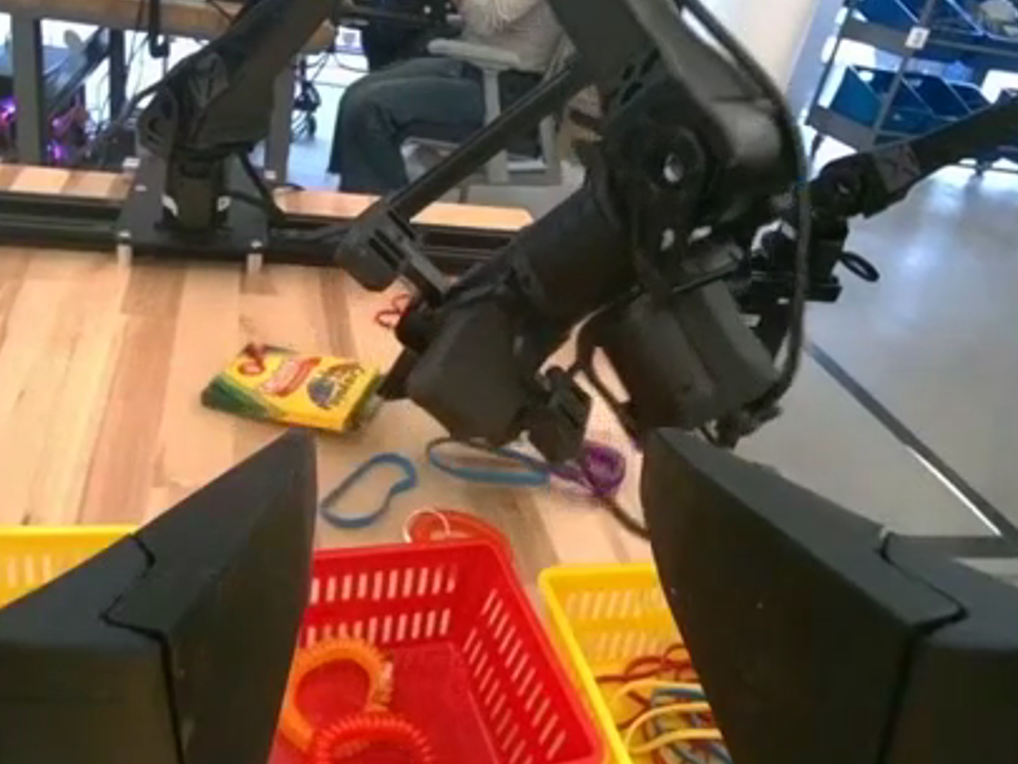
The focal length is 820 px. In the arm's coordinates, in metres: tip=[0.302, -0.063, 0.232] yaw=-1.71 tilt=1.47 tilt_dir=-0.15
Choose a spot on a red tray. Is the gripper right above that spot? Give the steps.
Red tray: at (423, 596)
Spot straight below the gripper: below the image
Offset right in the image ≈ 0.021 m
Offset up in the image ≈ 0.187 m
Image right, in the arm's axes = (cos(yaw), sin(yaw)) = (cos(-1.71), sin(-1.71)) = (-0.139, -0.990)
Image up, in the arm's axes = (-sin(yaw), cos(yaw)) = (0.990, -0.139)
Move = offset right × image right + offset up × image up = 0.021 × (-0.139, -0.990) + 0.187 × (0.990, -0.139) = (0.182, -0.047) m
Goal = tip + move = (0.302, -0.063) + (0.182, -0.047) = (0.484, -0.110) m
Length of the move = √(0.182² + (-0.047)²) = 0.188 m
Lined up (within 0.02 m)? 0.188 ≥ 0.02, so no
